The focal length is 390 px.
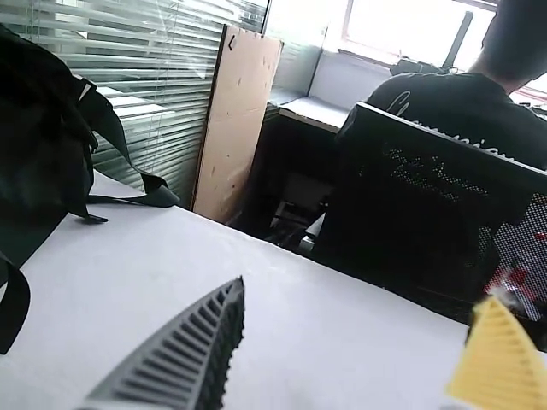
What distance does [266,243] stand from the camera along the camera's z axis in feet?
1.80

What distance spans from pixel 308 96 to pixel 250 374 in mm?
1926

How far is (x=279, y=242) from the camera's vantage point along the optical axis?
1876 mm

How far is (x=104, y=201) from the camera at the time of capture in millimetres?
533

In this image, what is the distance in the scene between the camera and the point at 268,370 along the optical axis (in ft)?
1.17

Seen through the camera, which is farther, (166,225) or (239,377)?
(166,225)

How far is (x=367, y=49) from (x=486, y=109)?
4.706 feet

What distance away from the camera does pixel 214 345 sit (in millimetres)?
95

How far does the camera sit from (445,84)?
87.0cm

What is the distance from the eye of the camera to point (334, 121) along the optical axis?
66.43 inches

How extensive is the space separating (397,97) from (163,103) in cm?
54.3

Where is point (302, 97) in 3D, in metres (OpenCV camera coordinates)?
(0.150, -0.568, 2.027)

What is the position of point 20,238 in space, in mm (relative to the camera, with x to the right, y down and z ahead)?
(-257, 34, 391)

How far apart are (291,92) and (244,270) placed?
4.799ft

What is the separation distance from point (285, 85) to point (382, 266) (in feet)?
3.87

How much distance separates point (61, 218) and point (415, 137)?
0.48m

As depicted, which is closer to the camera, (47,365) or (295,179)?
(47,365)

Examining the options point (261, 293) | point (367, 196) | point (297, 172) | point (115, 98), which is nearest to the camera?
point (261, 293)

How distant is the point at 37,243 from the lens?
414mm

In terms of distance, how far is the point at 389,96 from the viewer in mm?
921

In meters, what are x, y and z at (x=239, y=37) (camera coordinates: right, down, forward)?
(-0.096, -0.466, 1.067)

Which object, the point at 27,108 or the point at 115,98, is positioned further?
the point at 115,98

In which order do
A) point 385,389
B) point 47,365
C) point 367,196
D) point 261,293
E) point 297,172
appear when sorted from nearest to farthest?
1. point 47,365
2. point 385,389
3. point 261,293
4. point 367,196
5. point 297,172
